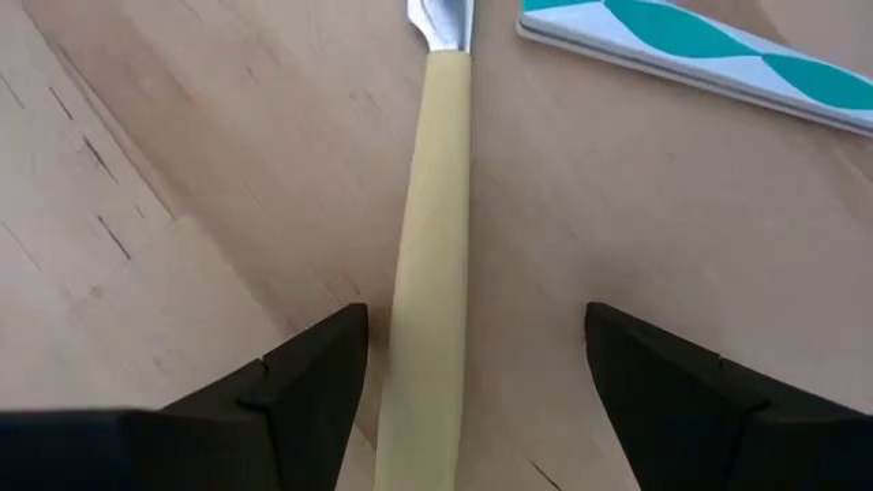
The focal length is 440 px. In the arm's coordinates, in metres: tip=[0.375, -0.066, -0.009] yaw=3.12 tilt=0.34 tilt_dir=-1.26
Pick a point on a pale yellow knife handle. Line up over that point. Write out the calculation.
Pale yellow knife handle: pixel (423, 390)
Going straight down, the gripper lands at: (480, 326)
Gap right in the image ≈ -0.013 m
Gap up in the image ≈ -0.013 m
Image right, in the arm's axes = (cos(yaw), sin(yaw)) = (cos(3.12), sin(3.12)) = (-1.000, 0.022)
Image up, in the arm's axes = (-sin(yaw), cos(yaw)) = (-0.022, -1.000)
Move = gap right · image right + gap up · image up = -0.013 · (-1.000, 0.022) + (-0.013) · (-0.022, -1.000) = (0.013, 0.013) m
Goal = tip + move = (0.375, -0.066) + (0.013, 0.013) = (0.388, -0.053) m
Length of the move = √(0.013² + 0.013²) = 0.018 m
Lined up to begin with (within 0.02 m)? 0.018 < 0.02, so yes
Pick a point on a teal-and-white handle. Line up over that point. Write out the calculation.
Teal-and-white handle: pixel (647, 34)
Going straight down, the gripper lands at: (480, 326)
Gap right in the image ≈ 0.037 m
Gap up in the image ≈ 0.065 m
Image right, in the arm's axes = (cos(yaw), sin(yaw)) = (cos(3.12), sin(3.12)) = (-1.000, 0.022)
Image up, in the arm's axes = (-sin(yaw), cos(yaw)) = (-0.022, -1.000)
Move = gap right · image right + gap up · image up = 0.037 · (-1.000, 0.022) + 0.065 · (-0.022, -1.000) = (-0.038, -0.064) m
Goal = tip + move = (0.375, -0.066) + (-0.038, -0.064) = (0.337, -0.130) m
Length of the move = √((-0.038)² + (-0.064)²) = 0.074 m
Lined up to begin with (within 0.02 m)? 0.074 ≥ 0.02, so no
